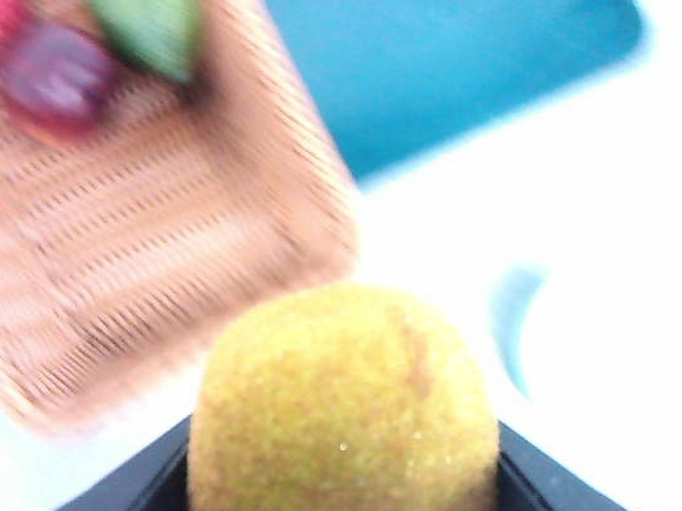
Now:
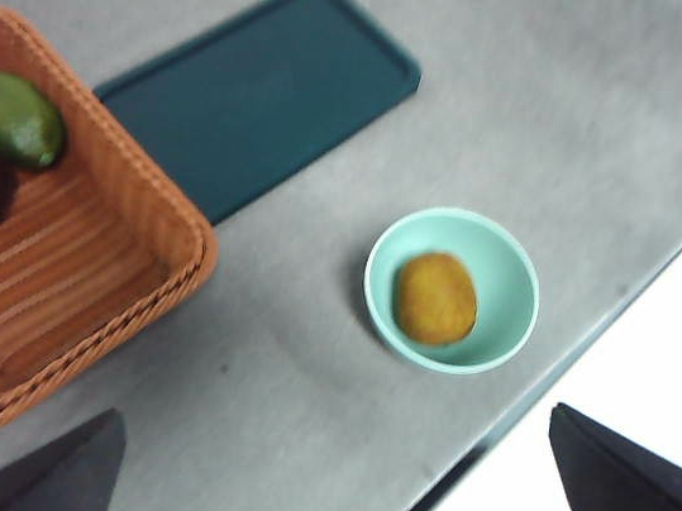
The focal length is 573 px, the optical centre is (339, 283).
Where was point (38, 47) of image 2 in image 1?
out of view
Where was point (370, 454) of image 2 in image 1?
hidden
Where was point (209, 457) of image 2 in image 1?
hidden
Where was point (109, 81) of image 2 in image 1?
out of view
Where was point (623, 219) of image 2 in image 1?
out of view
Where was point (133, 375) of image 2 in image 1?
hidden
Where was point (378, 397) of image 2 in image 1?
hidden
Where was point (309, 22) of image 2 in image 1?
out of view
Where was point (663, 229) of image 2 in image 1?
out of view
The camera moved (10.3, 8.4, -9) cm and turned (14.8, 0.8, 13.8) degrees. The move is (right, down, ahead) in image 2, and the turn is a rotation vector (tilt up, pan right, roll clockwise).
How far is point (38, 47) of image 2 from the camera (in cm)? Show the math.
Same point in image 1: out of view, so can't triangulate
Depth ≈ 43.4 cm
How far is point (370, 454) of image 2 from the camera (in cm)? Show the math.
Same point in image 1: hidden, so can't triangulate
Depth ≈ 39.7 cm
